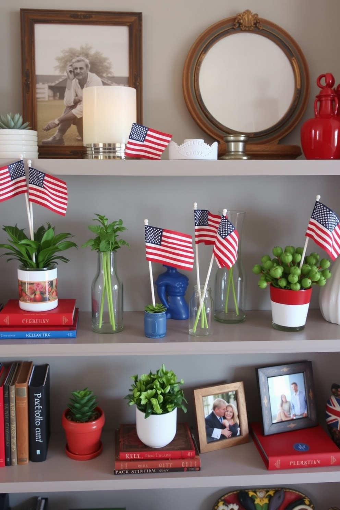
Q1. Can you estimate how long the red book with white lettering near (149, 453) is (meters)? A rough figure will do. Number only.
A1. 0.2

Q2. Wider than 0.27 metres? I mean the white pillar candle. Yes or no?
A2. No.

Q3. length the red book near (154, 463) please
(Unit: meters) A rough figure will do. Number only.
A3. 0.2

